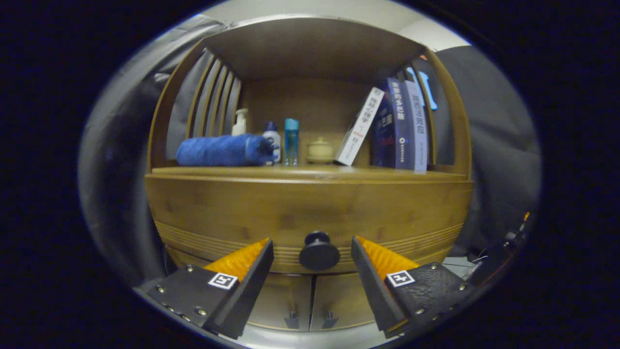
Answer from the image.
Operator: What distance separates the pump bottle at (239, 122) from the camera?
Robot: The depth is 0.391 m.
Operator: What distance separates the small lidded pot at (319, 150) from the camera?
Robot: The depth is 0.398 m.
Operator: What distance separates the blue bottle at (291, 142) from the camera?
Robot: The depth is 0.414 m.
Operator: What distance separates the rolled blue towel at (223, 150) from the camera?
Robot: The depth is 0.206 m.
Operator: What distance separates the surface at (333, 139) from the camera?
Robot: The depth is 0.497 m.
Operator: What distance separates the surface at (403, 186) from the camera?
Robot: The depth is 0.155 m.
